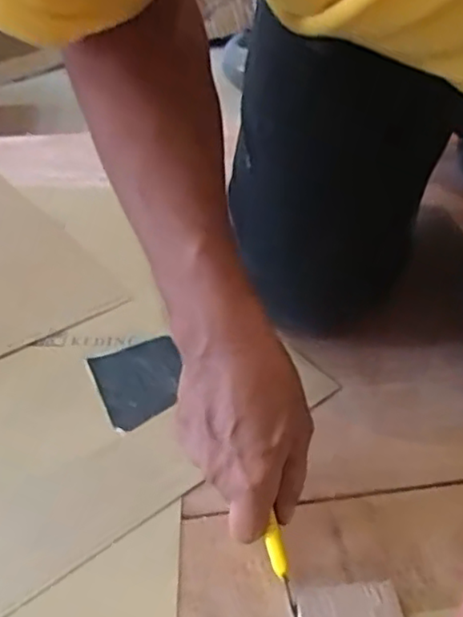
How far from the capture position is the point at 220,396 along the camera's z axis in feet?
1.238

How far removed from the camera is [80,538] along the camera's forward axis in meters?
0.425

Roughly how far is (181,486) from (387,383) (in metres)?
0.203

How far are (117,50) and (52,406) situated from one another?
277 millimetres

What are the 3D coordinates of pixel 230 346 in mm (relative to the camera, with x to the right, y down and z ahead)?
(0, 26, 374)

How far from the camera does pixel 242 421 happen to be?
0.372 metres

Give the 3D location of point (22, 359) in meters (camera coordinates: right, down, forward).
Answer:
(-0.184, 0.052, 0.577)

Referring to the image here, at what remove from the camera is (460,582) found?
1.290ft

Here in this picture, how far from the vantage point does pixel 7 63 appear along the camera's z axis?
1.514m

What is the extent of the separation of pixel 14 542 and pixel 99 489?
0.226ft

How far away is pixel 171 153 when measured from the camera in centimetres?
38.0

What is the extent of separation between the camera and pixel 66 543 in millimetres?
422

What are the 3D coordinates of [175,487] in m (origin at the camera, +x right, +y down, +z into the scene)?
(-0.041, 0.135, 0.455)

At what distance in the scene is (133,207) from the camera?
38.9cm

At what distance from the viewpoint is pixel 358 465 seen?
48.6cm
